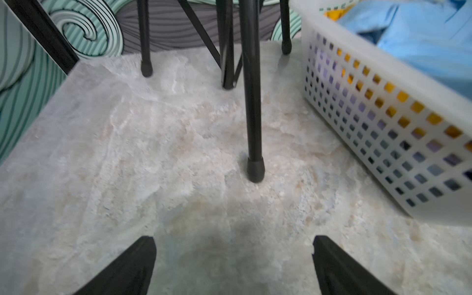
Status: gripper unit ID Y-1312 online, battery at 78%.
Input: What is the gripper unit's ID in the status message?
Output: Y-1312
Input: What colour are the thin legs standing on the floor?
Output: Black
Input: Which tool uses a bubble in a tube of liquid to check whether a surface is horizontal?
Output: A spirit level
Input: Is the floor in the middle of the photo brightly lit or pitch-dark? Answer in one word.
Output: Bright
Input: need the TCP aimed at the white basket at (358, 119), camera frame up or down?
Output: up
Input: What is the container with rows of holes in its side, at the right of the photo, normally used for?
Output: It is normally used for holding or carrying things such as laundry.
